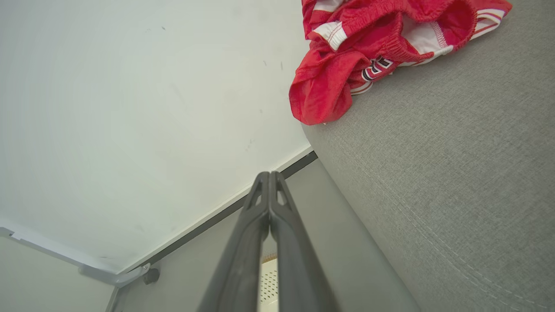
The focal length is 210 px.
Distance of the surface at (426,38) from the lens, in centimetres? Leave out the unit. 22.7
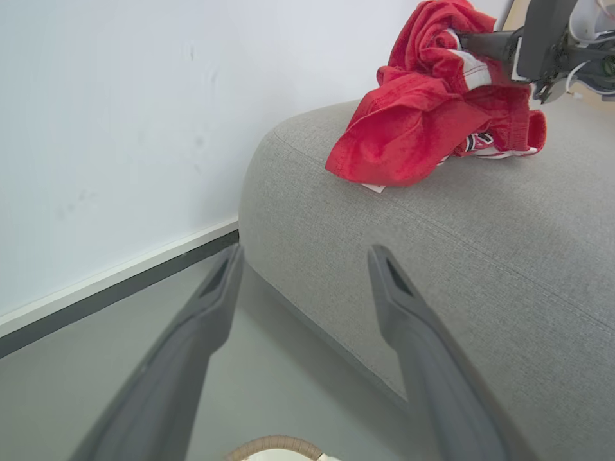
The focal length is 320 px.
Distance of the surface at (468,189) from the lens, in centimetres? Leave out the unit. 34.2
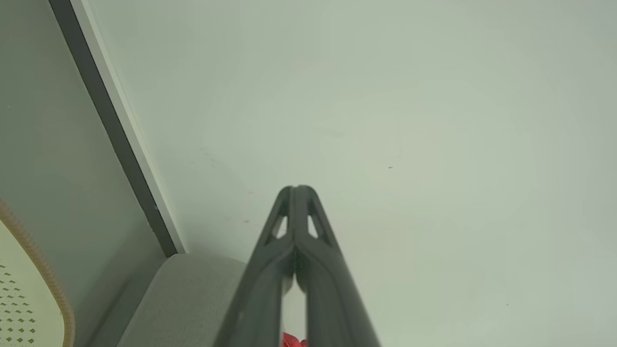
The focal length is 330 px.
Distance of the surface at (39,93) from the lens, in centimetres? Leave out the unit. 55.0
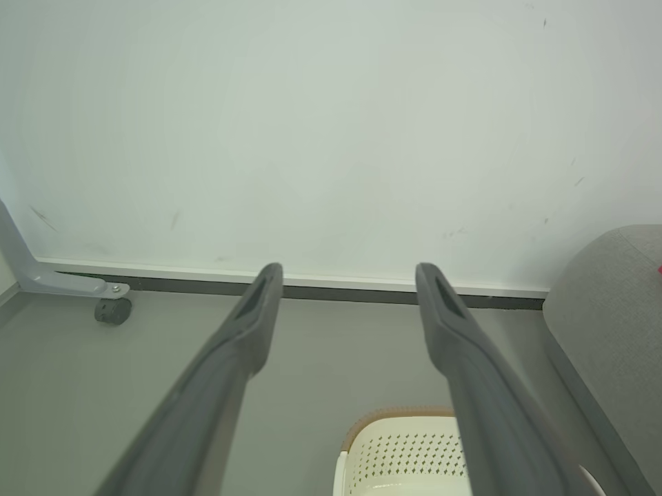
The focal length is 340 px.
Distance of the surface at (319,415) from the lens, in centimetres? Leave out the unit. 59.5
